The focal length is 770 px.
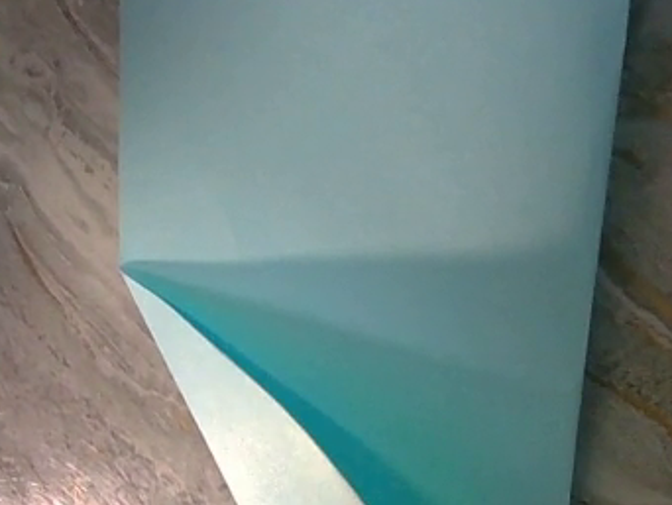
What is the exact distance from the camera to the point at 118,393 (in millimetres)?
164

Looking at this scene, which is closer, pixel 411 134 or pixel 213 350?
pixel 411 134

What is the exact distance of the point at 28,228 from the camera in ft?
0.584

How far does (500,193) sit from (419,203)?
0.013 meters

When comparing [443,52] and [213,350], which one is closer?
[443,52]

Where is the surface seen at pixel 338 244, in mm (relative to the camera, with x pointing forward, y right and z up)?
(119, 1, 1)

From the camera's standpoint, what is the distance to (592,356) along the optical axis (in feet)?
0.315

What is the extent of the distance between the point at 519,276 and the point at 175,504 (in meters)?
0.094

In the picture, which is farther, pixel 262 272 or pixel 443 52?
pixel 262 272

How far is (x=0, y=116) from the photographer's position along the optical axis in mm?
179

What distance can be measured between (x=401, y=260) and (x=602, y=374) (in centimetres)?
3.2

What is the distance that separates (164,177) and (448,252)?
6.2 cm

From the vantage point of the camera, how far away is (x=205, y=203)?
0.138 meters

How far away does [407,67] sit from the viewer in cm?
10.7

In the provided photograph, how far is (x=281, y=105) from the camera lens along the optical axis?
0.123 metres

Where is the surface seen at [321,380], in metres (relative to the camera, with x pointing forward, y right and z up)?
(0.125, -0.002, -0.021)

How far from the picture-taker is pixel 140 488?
0.165m
